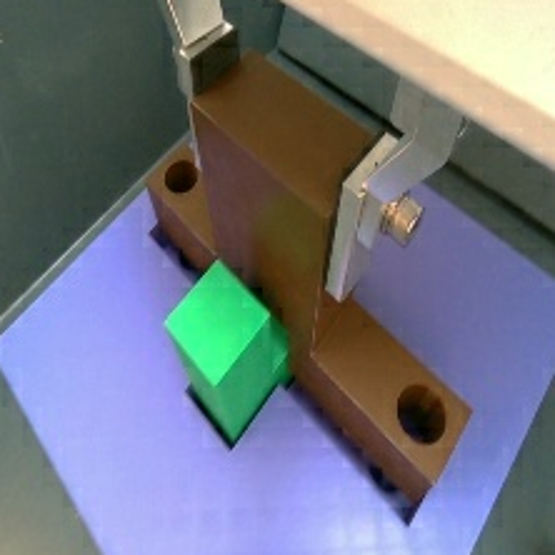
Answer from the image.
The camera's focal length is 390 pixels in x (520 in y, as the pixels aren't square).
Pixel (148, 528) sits 170 millimetres from the camera.
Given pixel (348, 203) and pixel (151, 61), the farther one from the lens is pixel (151, 61).
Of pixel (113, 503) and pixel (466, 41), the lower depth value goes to pixel (466, 41).
